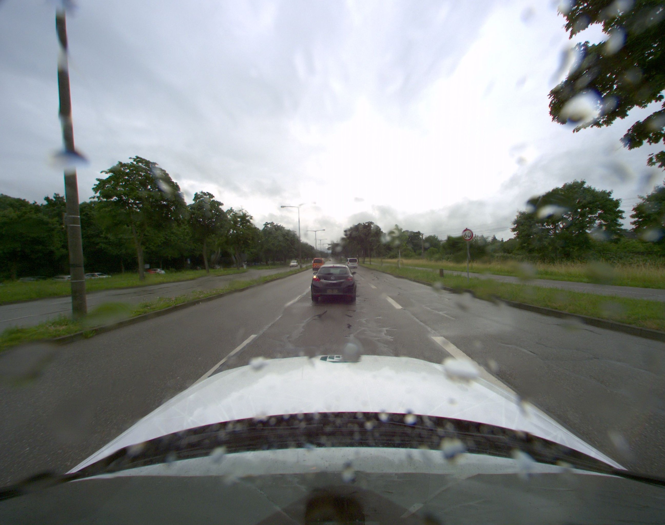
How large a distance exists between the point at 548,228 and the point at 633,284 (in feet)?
86.6

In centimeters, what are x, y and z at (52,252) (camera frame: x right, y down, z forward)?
(-3581, -112, 3128)

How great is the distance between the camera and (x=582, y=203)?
97.7 ft

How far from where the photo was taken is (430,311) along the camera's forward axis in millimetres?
7328

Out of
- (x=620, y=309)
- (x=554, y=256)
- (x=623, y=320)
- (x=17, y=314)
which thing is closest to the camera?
(x=623, y=320)

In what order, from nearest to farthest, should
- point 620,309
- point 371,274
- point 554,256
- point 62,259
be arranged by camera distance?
point 620,309
point 371,274
point 554,256
point 62,259

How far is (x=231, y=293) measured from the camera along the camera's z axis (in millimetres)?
11830

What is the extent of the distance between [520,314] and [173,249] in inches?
2527

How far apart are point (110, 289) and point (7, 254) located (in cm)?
2075

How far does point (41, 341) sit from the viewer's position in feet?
14.6

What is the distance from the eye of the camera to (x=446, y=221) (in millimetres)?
12449

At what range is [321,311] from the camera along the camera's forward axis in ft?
27.2

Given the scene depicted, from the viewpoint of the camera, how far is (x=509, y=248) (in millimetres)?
64338

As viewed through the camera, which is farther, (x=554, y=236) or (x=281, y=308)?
(x=554, y=236)

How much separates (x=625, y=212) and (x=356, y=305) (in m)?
41.1

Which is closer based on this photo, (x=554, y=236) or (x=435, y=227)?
(x=435, y=227)

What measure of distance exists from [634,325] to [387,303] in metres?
5.77

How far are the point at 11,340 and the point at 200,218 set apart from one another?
30.8 metres

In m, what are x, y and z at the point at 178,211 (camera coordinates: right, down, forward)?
(-16.36, -5.07, 25.75)

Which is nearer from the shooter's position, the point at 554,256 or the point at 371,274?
the point at 371,274

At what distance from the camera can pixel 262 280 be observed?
57.3ft

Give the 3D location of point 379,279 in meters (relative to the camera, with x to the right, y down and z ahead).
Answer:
(3.38, 1.44, 19.71)

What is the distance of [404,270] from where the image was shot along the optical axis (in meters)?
25.1
